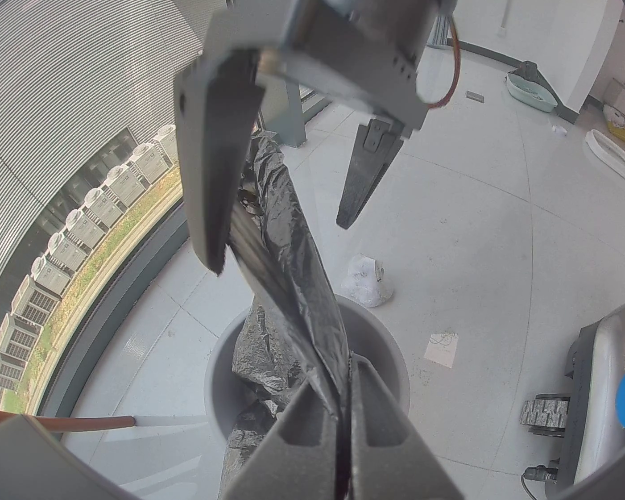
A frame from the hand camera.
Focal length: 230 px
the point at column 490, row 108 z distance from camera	929 millimeters
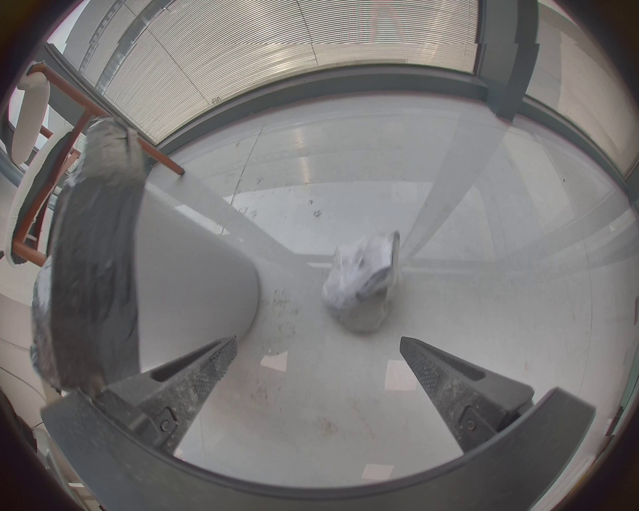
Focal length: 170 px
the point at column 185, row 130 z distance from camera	477 millimeters
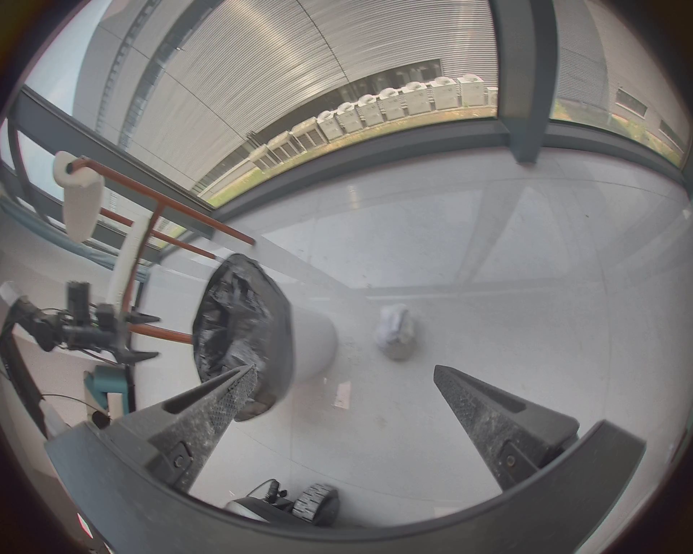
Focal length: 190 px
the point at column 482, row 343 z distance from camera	309 millimeters
